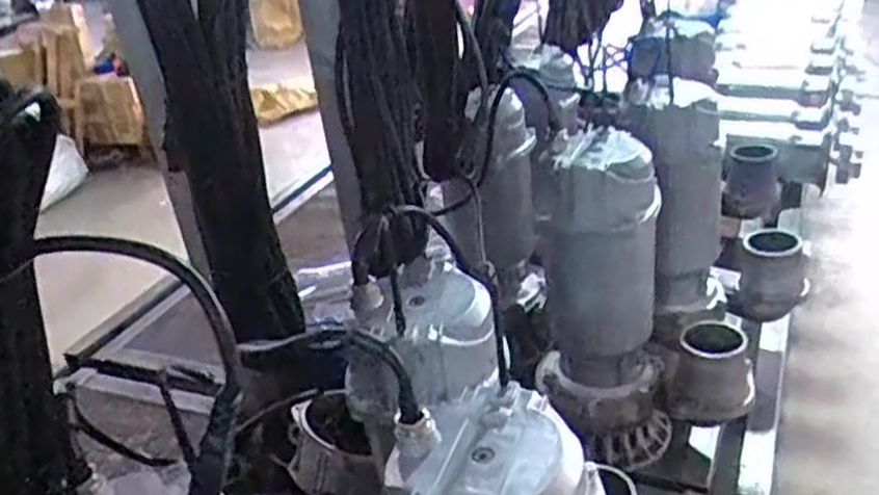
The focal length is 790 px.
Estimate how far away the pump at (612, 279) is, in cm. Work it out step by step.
Edge pixels: (590, 129), (608, 463)
True span ~ 38.6 cm
Span in the image = sqrt((608 - 590)**2 + (463 - 129)**2) = 334 px
Distance from the camera = focal length * true span / span in the image = 790 * 38.6 / 334 = 91.3 cm
